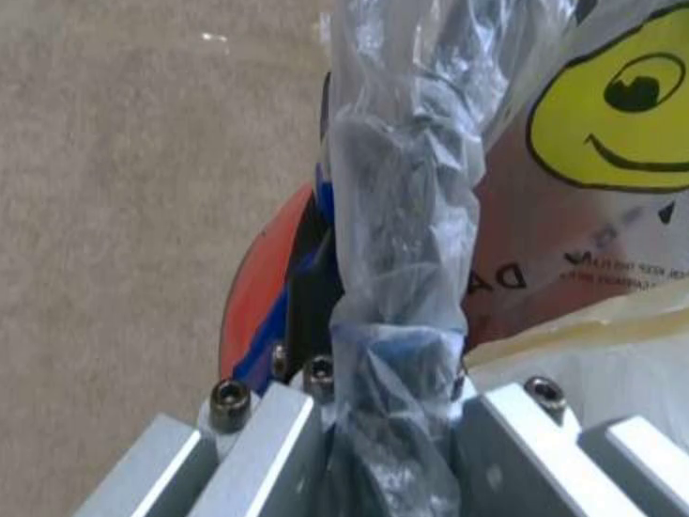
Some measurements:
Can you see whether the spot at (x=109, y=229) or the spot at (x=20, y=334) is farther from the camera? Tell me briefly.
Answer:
I think the spot at (x=109, y=229).
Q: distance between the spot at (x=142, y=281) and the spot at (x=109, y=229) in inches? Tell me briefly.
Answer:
That's roughly 2.2 in.
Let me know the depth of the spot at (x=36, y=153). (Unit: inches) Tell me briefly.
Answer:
Somewhere near 18.4 in.
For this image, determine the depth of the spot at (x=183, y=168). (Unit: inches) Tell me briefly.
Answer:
Somewhere near 21.4 in.
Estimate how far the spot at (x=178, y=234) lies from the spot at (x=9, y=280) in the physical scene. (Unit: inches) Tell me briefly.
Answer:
The distance is about 6.6 in.
